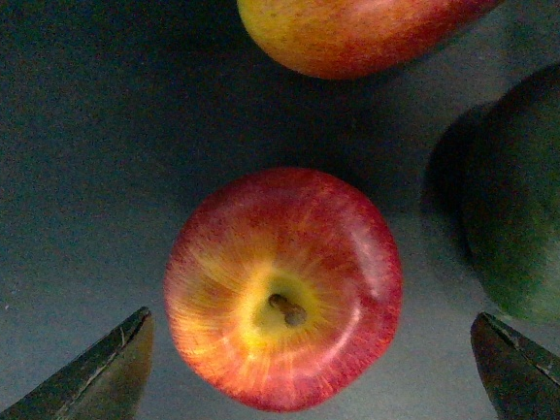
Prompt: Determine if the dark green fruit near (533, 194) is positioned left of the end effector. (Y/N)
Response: N

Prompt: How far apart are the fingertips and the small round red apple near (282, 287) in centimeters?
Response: 1.4 centimetres

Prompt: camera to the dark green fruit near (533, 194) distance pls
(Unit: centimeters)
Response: 12.4 centimetres

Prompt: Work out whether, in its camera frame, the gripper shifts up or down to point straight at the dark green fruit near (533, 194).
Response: up

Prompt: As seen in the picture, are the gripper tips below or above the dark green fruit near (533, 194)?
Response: below

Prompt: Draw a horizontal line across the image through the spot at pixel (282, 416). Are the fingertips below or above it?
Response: above

